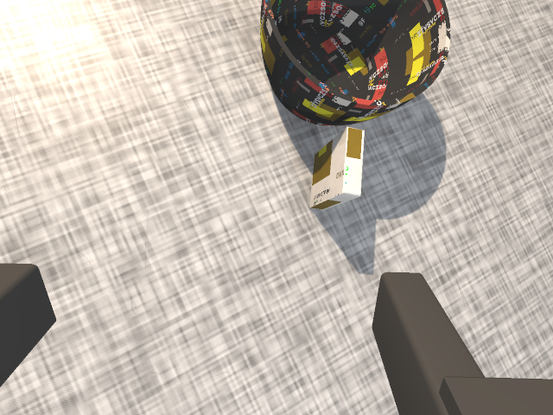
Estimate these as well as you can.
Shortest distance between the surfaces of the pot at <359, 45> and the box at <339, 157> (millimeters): 12 millimeters
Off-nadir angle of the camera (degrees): 16°
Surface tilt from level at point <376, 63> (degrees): 68°
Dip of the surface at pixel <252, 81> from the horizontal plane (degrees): 0°
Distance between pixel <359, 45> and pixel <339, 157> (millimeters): 163 millimeters
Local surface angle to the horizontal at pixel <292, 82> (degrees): 84°
